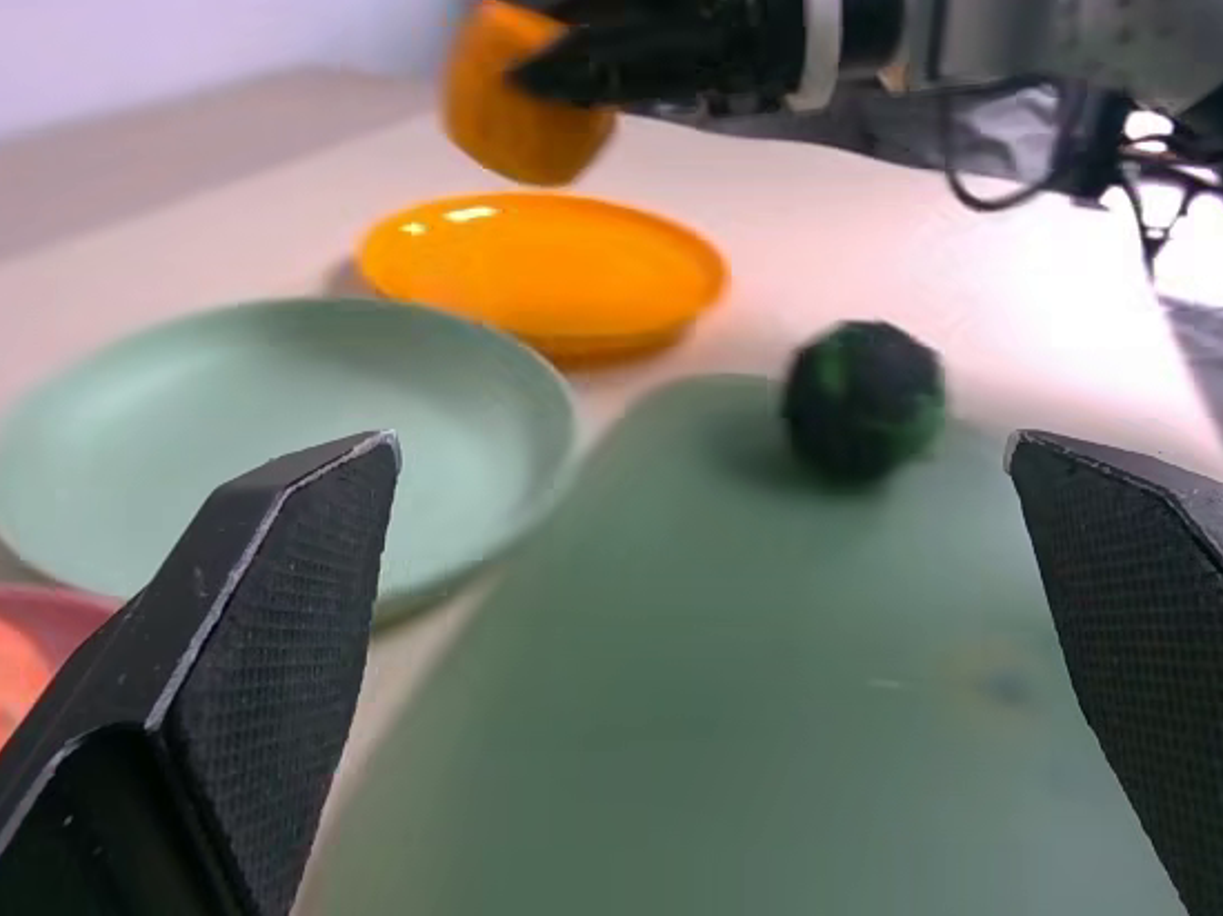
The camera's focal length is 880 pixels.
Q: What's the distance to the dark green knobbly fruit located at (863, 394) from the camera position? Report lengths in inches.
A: Somewhere near 12.4 inches.
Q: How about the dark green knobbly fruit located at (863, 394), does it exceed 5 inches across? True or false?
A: false
